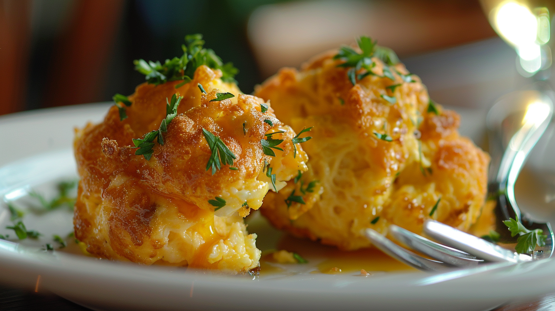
(1) How wide does the fork tine located at (470,244) measure? Answer in centimeters. Tell me briefly.
Solution: Approximately 0.4 centimetres.
(2) Please tell me the depth of the fork tine located at (470,244) as seen from the camera. Answer in centimeters. Tell me briefly.
Solution: About 17.9 centimetres.
